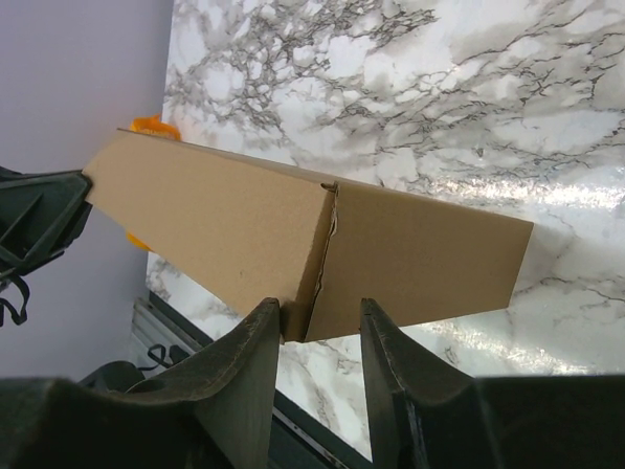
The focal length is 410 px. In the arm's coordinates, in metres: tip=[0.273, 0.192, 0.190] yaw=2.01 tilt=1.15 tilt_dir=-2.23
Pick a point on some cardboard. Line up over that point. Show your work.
Cardboard: pixel (259, 229)
Where the gripper would land: (326, 307)
Error right in the image ≈ -0.027 m
Error up in the image ≈ 0.030 m
Image right, in the arm's axes = (cos(yaw), sin(yaw)) = (cos(2.01), sin(2.01)) = (-0.425, 0.905)
Image up, in the arm's axes = (-sin(yaw), cos(yaw)) = (-0.905, -0.425)
Move = error right × image right + error up × image up = -0.027 × (-0.425, 0.905) + 0.030 × (-0.905, -0.425) = (-0.016, -0.037) m
New position = tip + move = (0.273, 0.192) + (-0.016, -0.037) = (0.257, 0.155) m
Distance to move = √((-0.016)² + (-0.037)²) = 0.040 m
Lined up already (within 0.02 m)? 0.040 ≥ 0.02, so no
